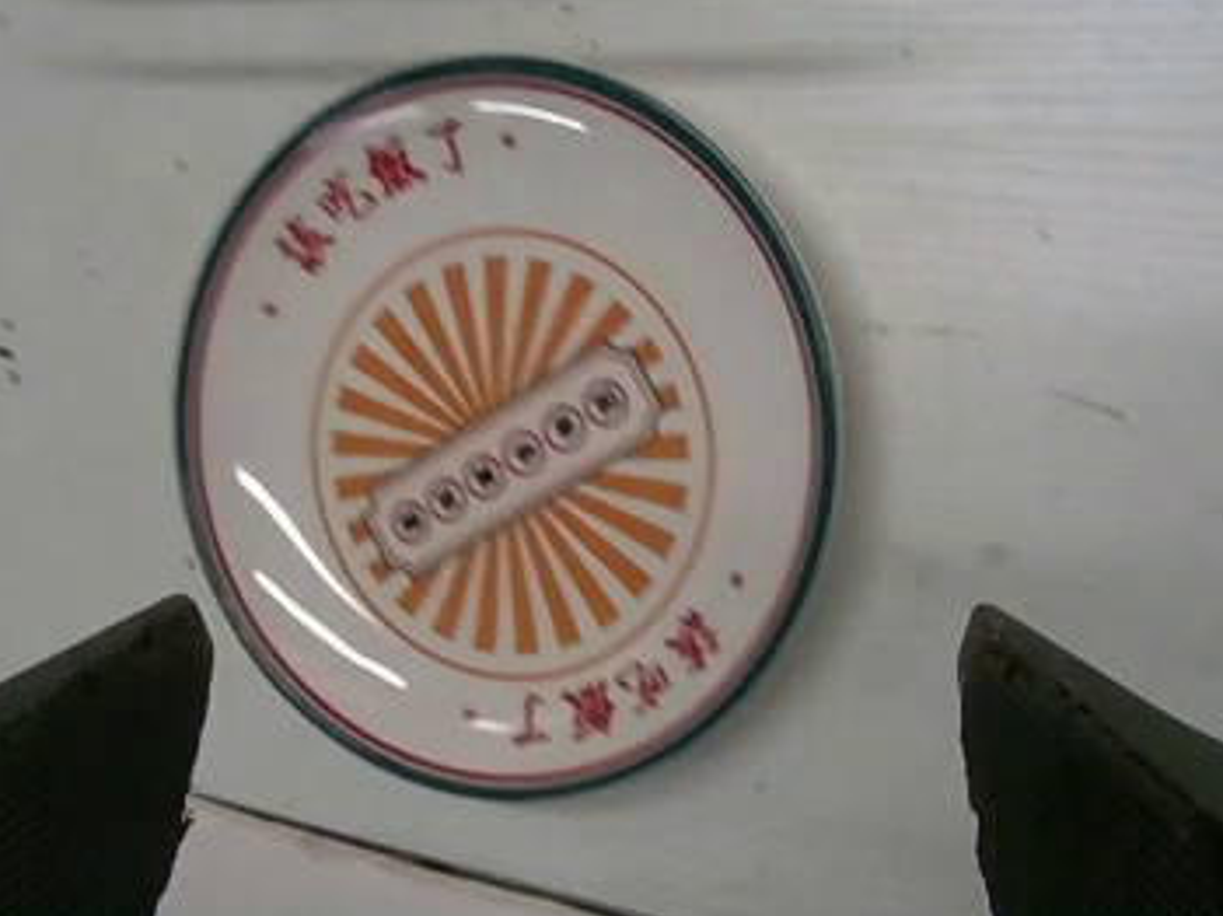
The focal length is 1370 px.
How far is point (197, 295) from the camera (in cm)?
36.2
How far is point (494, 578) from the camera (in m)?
0.351
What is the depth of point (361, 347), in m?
0.360
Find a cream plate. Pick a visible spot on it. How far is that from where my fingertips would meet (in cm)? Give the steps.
Where the fingertips would meet: at (579, 631), depth ≈ 14.9 cm
Cream plate: at (508, 396), depth ≈ 34.4 cm
Ahead = object depth − fingertip depth = 34.4 − 14.9 = 19.5 cm
Right of the fingertips ≈ -2.6 cm
Down from the fingertips ≈ -3.7 cm
Straight-line distance = √(ahead² + right² + down²) = √(19.5² + (-2.6)² + (-3.7)²) = 20.0 cm
